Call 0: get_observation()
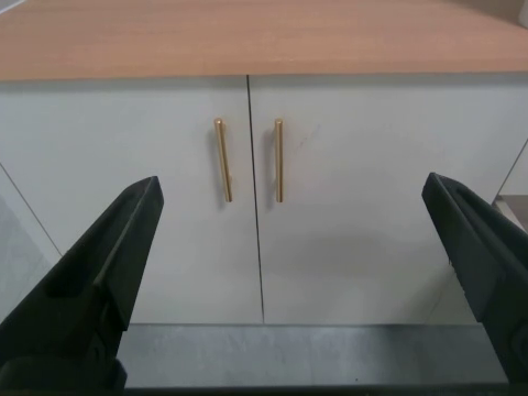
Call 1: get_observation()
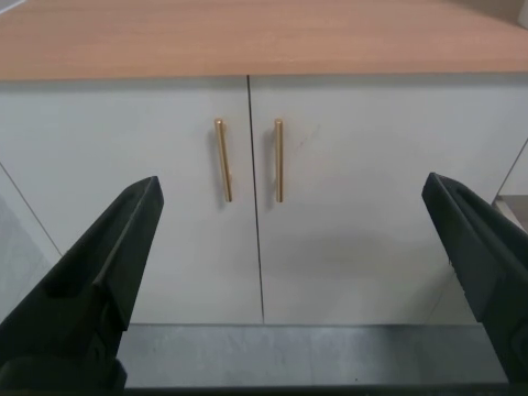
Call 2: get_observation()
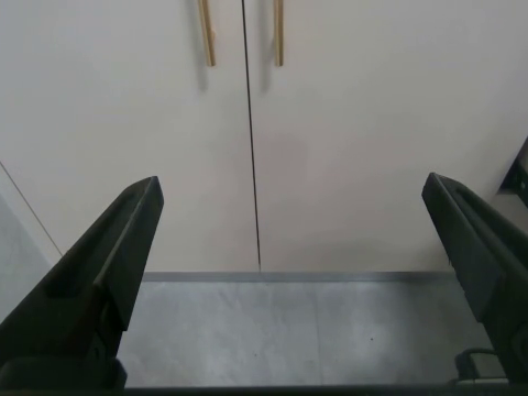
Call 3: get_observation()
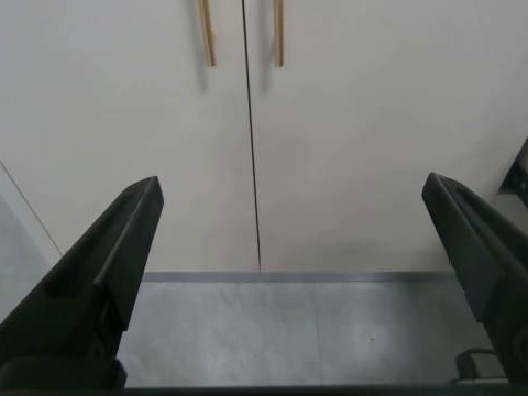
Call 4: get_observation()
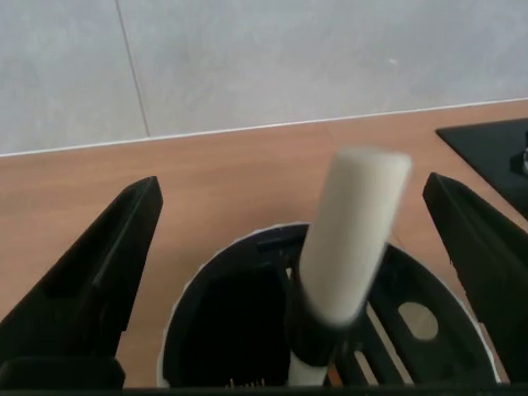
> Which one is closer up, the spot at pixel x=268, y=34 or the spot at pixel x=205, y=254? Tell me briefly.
The spot at pixel x=205, y=254.
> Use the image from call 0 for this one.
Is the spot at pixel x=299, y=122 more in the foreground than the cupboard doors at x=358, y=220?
Yes.
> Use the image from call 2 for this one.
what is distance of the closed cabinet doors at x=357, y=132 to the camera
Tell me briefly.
The closed cabinet doors at x=357, y=132 sits about 54.2 centimeters away.
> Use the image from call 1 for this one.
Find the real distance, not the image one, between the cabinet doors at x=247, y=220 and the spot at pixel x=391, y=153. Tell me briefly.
Best guess: 27.9 centimeters.
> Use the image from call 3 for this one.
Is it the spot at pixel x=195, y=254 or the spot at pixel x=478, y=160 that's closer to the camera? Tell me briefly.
That's the spot at pixel x=478, y=160.
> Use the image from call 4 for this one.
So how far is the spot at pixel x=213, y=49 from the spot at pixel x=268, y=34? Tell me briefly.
9.7 centimeters or so.
